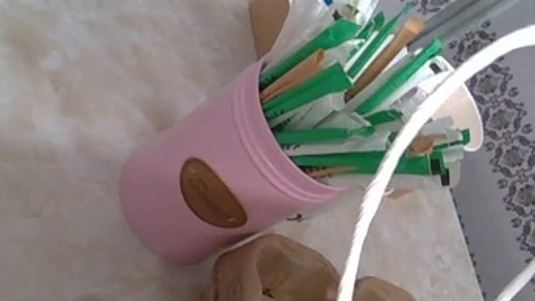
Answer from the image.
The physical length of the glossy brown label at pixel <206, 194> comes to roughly 5.3 centimeters.
